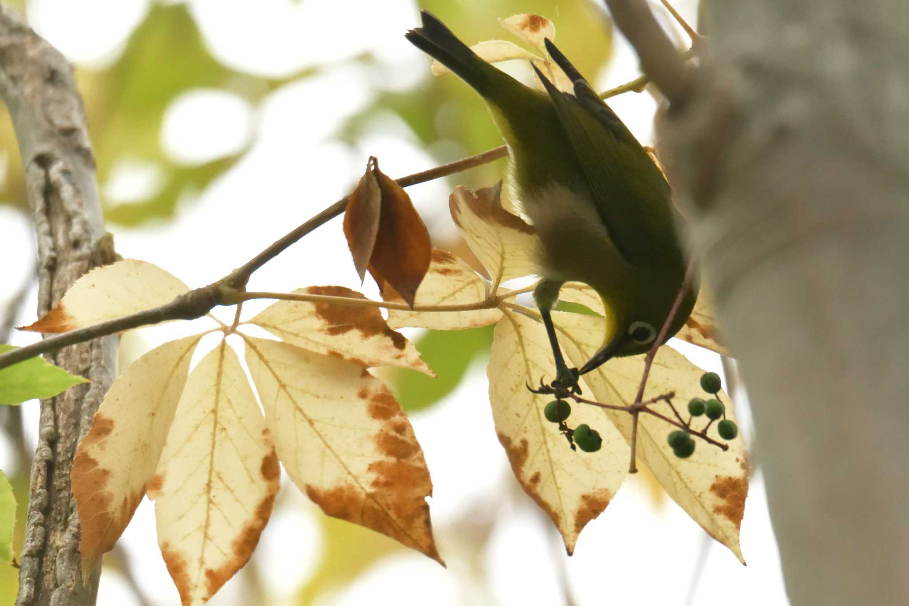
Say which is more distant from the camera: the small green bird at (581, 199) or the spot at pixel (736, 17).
The small green bird at (581, 199)
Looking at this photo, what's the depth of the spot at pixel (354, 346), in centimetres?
About 26.5 cm
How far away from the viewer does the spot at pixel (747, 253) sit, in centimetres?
About 15.3 cm
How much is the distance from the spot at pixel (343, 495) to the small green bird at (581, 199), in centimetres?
About 15.1 cm
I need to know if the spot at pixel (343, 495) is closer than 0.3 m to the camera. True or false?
True
